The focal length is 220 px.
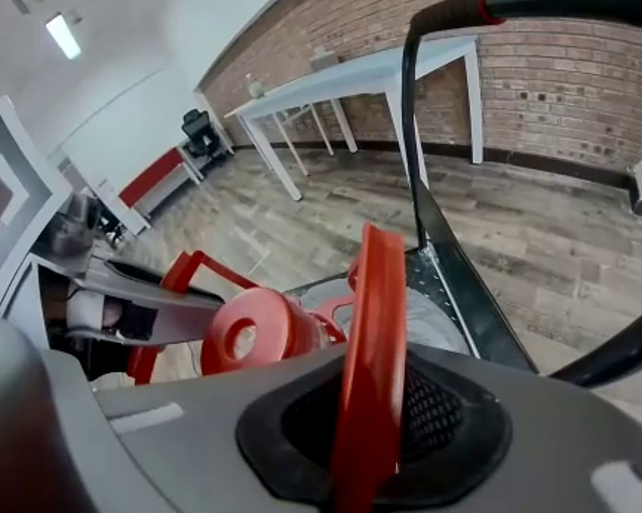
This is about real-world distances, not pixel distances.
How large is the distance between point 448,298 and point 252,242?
136.0cm

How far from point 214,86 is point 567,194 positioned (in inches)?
171.87

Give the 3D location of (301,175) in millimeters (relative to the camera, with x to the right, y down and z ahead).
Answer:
(-191, -714, 1948)

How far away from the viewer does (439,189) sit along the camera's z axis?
107.9 centimetres

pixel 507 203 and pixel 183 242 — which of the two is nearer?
pixel 507 203

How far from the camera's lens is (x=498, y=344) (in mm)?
209

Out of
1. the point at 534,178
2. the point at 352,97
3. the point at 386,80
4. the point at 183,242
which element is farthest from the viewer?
the point at 183,242

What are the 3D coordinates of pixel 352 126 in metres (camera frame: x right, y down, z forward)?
(0.219, -1.079, 1.667)

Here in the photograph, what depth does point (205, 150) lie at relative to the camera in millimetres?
3528

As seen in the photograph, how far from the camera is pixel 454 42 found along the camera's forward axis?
537 millimetres

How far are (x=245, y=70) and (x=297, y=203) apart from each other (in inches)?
73.97

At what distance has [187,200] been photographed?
331.4 cm

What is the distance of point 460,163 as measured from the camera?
112.3 centimetres

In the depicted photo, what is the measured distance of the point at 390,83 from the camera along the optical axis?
0.46 m

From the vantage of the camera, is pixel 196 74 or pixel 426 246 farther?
pixel 196 74

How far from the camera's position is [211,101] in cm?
338.8

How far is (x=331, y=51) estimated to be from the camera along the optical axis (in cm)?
111.9

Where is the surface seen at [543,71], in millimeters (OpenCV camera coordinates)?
(929, -822, 460)

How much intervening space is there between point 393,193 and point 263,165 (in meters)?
1.96

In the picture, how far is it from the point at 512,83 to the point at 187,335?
1387 millimetres

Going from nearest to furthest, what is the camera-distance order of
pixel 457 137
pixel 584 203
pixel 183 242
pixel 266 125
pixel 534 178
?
1. pixel 584 203
2. pixel 534 178
3. pixel 457 137
4. pixel 183 242
5. pixel 266 125

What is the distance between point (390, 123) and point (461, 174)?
26.16 inches

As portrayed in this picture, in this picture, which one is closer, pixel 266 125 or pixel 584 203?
pixel 584 203
